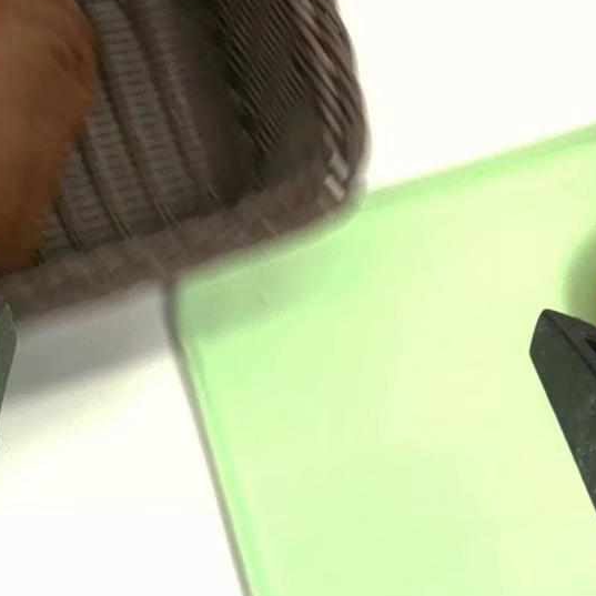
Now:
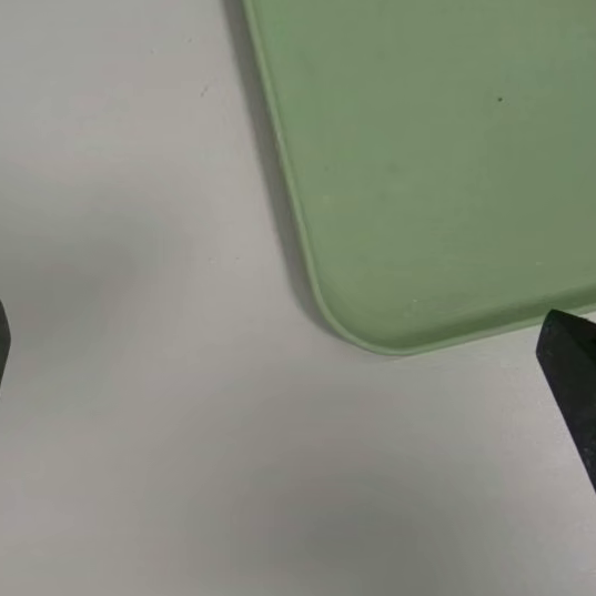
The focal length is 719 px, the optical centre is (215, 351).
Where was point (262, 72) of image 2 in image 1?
[253, 572]
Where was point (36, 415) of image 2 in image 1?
out of view
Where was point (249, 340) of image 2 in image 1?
out of view
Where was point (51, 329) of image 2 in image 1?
out of view
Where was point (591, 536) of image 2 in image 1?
out of view
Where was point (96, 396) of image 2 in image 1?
out of view
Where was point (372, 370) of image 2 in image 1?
out of view
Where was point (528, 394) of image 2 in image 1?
out of view
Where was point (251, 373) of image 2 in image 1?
out of view
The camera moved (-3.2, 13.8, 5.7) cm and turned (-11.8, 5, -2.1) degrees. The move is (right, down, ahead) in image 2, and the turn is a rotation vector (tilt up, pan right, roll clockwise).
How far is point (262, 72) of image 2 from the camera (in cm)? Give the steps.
In image 1: (253, 572)
Lens distortion: small
Without the rotation = (253, 572) rotated by (11.8, -5, 2.1) degrees = (185, 417)
Disparity in y = 417 − 72 = 345 px
Pixels from centre = 417 − 351 = 66 px
Depth = (focal length × move down − pixels from centre × move ahead) ÷ disparity = (719 × 13.8 − 66 × 5.7) ÷ 345 = (9922.2 − 376.2) ÷ 345 = 9546 ÷ 345 = 27.7 cm
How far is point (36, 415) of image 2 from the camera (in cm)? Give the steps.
In image 1: out of view, so can't triangulate
Estimated depth ≈ 29.5 cm
